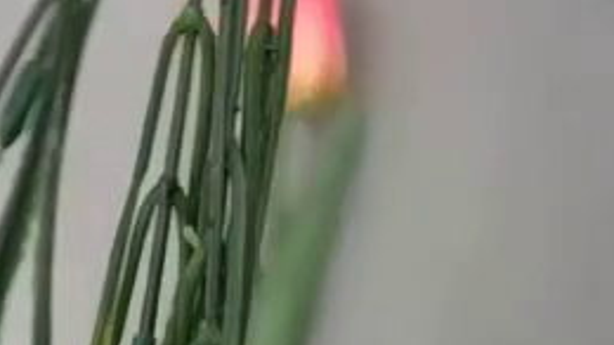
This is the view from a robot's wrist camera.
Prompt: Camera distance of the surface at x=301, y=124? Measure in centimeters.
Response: 24.6 centimeters from the camera.

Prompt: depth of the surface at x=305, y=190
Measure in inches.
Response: Estimated at 9.3 inches.

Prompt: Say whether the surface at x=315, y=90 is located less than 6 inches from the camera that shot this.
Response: No.

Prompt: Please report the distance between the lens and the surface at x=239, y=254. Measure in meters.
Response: Roughly 0.108 meters.

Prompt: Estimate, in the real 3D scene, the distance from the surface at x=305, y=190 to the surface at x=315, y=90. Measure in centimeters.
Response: roughly 3.0 centimeters

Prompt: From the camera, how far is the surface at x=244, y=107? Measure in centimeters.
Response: I'd estimate 11.5 centimeters.

